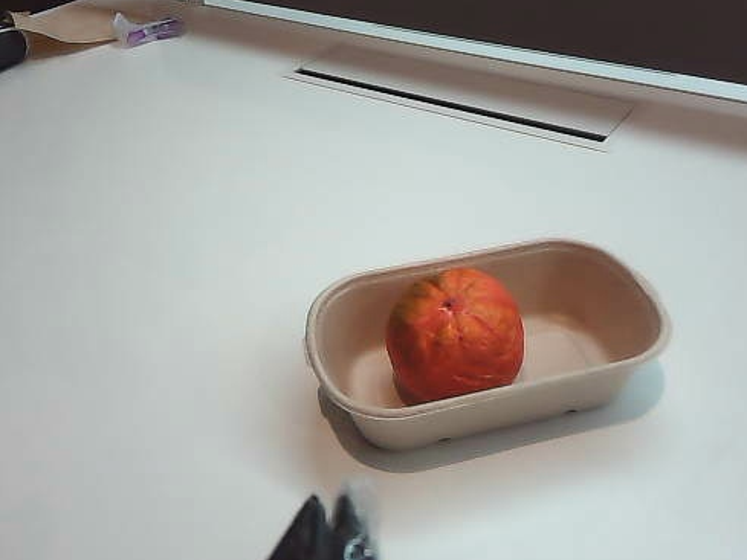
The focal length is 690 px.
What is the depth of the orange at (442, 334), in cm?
36.2
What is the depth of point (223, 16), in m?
1.000
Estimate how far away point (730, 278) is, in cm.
46.5
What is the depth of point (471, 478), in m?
0.348
